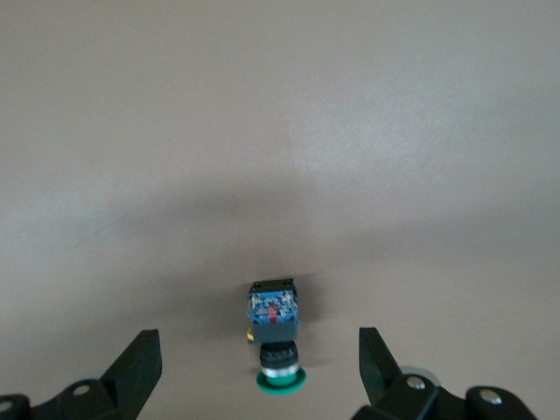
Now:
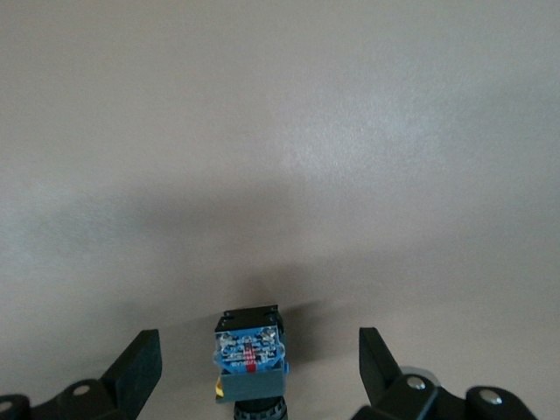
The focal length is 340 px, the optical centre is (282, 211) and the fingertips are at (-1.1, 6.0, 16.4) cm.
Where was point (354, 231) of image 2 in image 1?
[359, 218]
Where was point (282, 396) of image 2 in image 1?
[294, 341]
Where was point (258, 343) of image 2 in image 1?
[279, 302]
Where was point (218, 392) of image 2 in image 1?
[249, 337]
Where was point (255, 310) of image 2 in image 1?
[276, 281]
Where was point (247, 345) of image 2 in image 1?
[271, 303]
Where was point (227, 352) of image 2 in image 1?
[256, 308]
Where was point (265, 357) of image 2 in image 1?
[283, 312]
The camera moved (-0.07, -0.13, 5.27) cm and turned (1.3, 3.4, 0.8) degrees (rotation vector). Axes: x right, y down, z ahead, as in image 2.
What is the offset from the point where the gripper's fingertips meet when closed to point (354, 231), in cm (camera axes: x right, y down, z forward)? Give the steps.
Same point in image 1: (359, 218)
Lens distortion: small
Corrected for the turn = (359, 218) rotated by (-1.3, -3.4, -0.8) degrees = (338, 225)
Disparity in x = 338 − 354 = -16 px
Pixels from centre = 338 − 282 = 56 px
Depth = (focal length × move right − pixels from centre × move ahead) ÷ disparity = (340 × (-0.07) − 56 × 5.27) ÷ (-16) = (-23.8 − 295.12) ÷ (-16) = -318.92 ÷ (-16) = 19.9 cm
Right of the camera = (x − centre x) × depth ÷ focal length = (354 − 282) × 19.9 ÷ 340 = 4.2 cm
Down from the camera = (y − centre y) × depth ÷ focal length = (231 − 211) × 19.9 ÷ 340 = 1.2 cm
Offset = (right, down, depth) − fingertips = (4.2, 1.2, 19.9) − (-1.1, 6.0, 16.4) = (5.3, -4.8, 3.5) cm
Between the fingers? no
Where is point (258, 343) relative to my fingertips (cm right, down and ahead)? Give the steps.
Same point in image 1: (279, 302)
Lens distortion: small
Corrected for the turn = (279, 302) rotated by (-1.3, -3.4, -0.8) degrees = (260, 311)
Disparity in y = 311 − 343 = -32 px
Pixels from centre = 311 − 211 = 100 px
Depth = (focal length × move down − pixels from centre × move ahead) ÷ disparity = (340 × (-0.13) − 100 × 5.27) ÷ (-32) = (-44.2 − 527) ÷ (-32) = -571.2 ÷ (-32) = 17.9 cm
Right of the camera = (x − centre x) × depth ÷ focal length = (258 − 282) × 17.9 ÷ 340 = -1.3 cm
Down from the camera = (y − centre y) × depth ÷ focal length = (343 − 211) × 17.9 ÷ 340 = 6.9 cm
Offset = (right, down, depth) − fingertips = (-1.3, 6.9, 17.9) − (-1.1, 6.0, 16.4) = (-0.2, 0.9, 1.5) cm
Between the fingers? maybe
